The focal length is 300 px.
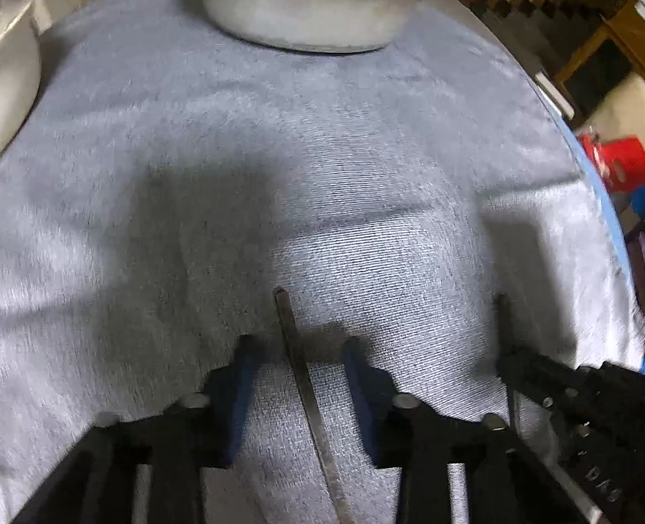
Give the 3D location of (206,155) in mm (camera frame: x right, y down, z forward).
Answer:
(-60, -56, 143)

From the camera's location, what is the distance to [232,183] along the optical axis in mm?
141

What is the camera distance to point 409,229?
153 mm

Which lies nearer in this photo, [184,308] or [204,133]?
[184,308]

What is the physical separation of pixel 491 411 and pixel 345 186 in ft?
0.487

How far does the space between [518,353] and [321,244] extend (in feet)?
0.403

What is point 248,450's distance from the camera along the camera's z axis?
0.357 feet

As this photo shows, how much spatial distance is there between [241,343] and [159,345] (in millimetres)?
39

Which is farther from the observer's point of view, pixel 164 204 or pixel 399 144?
pixel 399 144

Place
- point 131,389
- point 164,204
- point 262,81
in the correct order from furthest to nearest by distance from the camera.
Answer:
point 262,81, point 164,204, point 131,389

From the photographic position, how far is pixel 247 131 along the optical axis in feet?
0.498

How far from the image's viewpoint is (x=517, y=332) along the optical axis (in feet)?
0.499

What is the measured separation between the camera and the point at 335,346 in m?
0.129

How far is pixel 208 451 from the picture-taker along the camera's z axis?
0.063 m

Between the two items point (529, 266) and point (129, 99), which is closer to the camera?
point (129, 99)

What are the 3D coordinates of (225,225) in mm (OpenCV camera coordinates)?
(-45, -17, 135)

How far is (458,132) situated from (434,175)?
54 mm

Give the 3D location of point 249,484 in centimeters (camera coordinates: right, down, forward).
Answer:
(-3.0, 9.8, 10.4)

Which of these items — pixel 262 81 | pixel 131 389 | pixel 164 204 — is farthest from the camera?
pixel 262 81

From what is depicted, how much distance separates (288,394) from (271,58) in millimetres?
207

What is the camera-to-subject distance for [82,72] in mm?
146

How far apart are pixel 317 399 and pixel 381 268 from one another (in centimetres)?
6.7

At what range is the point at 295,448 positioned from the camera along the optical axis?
0.113 metres
